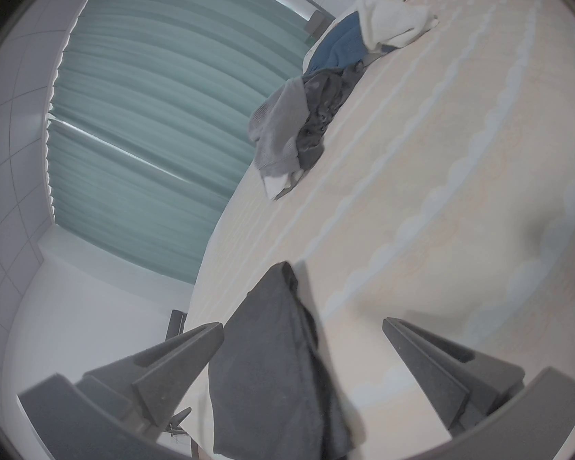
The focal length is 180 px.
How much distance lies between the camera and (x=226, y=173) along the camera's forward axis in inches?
61.75

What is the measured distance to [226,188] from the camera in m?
1.66

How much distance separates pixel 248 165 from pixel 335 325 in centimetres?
160.9

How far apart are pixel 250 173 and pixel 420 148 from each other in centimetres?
93.1

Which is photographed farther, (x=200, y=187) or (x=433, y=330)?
(x=200, y=187)

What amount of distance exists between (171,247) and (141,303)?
995mm

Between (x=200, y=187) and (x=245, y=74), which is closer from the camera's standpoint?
(x=245, y=74)

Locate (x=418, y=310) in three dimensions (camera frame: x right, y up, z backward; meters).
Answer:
(0.077, -0.048, -0.084)

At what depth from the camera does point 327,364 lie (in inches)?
4.66

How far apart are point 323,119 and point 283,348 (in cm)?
37.3

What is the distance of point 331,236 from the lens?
0.18 m

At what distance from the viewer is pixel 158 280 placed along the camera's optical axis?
7.344 feet

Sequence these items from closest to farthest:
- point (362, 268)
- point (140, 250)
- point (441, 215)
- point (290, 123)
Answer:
point (441, 215)
point (362, 268)
point (290, 123)
point (140, 250)

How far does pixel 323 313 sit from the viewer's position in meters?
0.15

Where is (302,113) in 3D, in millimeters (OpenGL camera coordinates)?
(26, 219, -298)

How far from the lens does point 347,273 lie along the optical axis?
0.473 feet

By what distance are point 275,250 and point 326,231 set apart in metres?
0.12

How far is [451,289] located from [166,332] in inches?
118.55

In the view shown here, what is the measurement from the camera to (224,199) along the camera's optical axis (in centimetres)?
173.0

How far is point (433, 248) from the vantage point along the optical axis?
0.296 ft

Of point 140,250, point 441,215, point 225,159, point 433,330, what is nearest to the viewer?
point 433,330

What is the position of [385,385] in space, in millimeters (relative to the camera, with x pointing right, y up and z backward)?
(58, -95, -75)

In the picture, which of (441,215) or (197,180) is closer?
(441,215)
